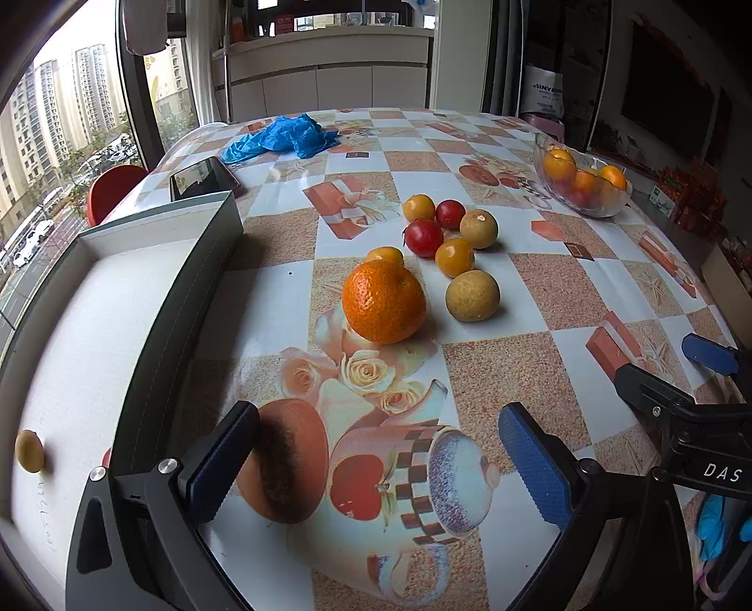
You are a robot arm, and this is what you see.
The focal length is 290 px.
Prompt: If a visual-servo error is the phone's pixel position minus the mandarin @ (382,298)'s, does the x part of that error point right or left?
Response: left

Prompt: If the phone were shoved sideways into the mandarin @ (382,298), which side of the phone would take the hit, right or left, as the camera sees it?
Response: right

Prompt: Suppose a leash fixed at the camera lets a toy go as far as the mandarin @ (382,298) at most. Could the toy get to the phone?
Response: no

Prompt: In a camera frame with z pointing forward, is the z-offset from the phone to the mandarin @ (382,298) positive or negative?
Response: negative

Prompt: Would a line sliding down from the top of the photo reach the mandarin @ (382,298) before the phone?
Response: no

